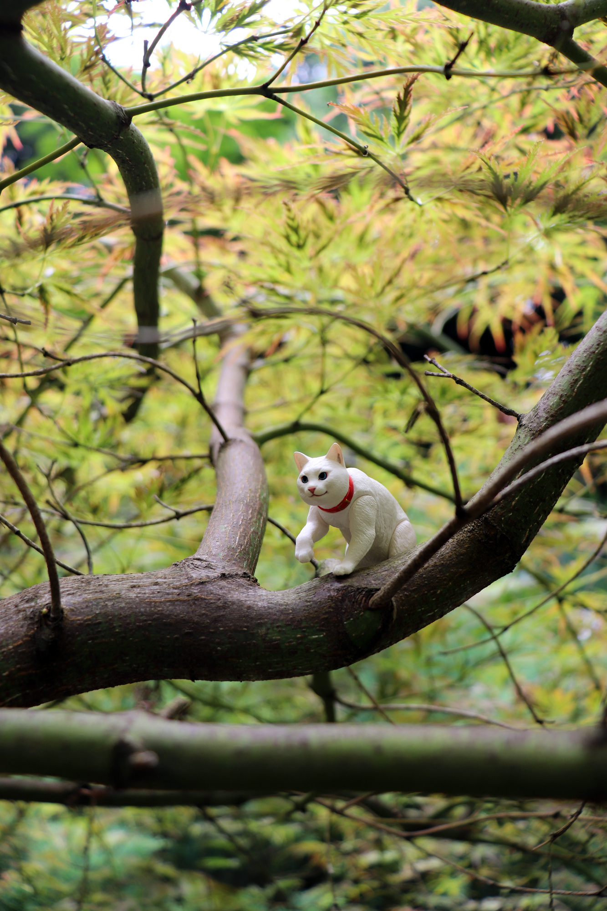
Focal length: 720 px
Input: What's the overall length of the thin twig @ x=344, y=81 in centimetres? Round it.
Output: 21
Input: Now find how far the bare branch @ x=397, y=359 is from the thin twig @ x=344, y=81. [centimetres] Round it.
Output: 17
Input: Who's closer to the camera, the bare branch @ x=397, y=359 or the thin twig @ x=344, y=81?
Output: bare branch
